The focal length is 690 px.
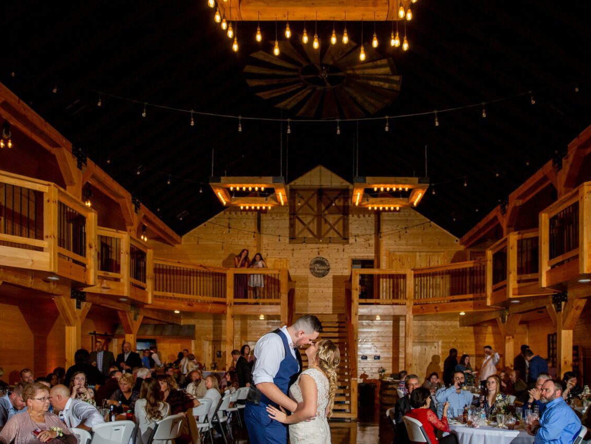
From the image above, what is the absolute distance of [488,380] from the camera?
802cm

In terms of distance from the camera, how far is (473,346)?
66.0 feet

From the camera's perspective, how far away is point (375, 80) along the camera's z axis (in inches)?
460

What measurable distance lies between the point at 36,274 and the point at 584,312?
1063cm

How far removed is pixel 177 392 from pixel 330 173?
13.9m

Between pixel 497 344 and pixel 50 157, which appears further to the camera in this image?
pixel 497 344

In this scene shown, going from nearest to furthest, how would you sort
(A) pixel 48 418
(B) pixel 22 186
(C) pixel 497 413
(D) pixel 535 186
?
(A) pixel 48 418 < (C) pixel 497 413 < (B) pixel 22 186 < (D) pixel 535 186

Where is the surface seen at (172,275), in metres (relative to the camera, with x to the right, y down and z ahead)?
(-3.30, 1.43, 18.50)

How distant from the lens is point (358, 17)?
29.2 feet

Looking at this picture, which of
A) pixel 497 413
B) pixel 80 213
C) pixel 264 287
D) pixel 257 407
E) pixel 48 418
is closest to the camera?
pixel 257 407

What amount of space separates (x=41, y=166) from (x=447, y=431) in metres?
9.61

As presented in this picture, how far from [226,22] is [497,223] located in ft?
36.2

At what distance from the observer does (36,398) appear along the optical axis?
17.3 feet

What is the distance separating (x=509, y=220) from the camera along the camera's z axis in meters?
16.1

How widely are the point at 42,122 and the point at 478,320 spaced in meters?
12.4

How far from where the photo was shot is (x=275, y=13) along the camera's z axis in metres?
8.78

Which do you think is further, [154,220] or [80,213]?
[154,220]

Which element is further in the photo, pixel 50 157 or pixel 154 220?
pixel 154 220

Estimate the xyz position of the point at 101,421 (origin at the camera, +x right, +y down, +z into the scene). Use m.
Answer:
(-1.79, 1.85, 6.36)

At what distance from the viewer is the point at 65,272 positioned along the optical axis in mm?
10176

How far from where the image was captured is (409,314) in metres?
17.0

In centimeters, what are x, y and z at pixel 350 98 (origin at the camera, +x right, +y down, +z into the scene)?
(101, -227, 1265)

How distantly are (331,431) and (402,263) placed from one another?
9.14 m
